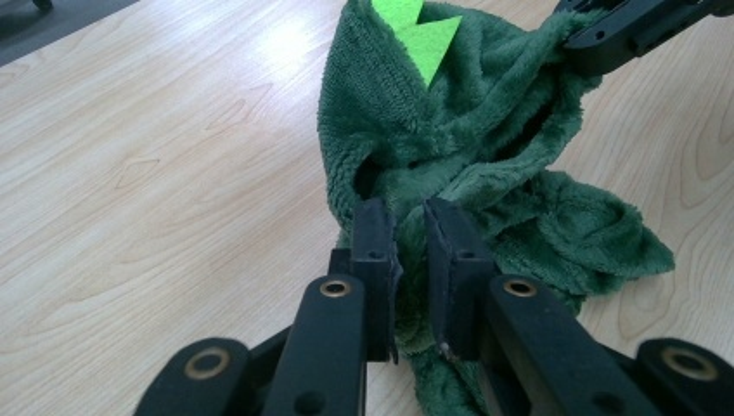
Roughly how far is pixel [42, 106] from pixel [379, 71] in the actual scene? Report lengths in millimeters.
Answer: 303 mm
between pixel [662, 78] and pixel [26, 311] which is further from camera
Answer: pixel [662, 78]
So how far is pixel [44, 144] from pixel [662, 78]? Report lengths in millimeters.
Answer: 453 mm
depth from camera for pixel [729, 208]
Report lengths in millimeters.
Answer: 221 mm
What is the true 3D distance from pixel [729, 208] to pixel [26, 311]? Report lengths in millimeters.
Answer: 401 mm
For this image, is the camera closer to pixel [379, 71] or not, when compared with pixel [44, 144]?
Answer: yes
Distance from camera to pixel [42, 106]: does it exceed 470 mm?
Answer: no
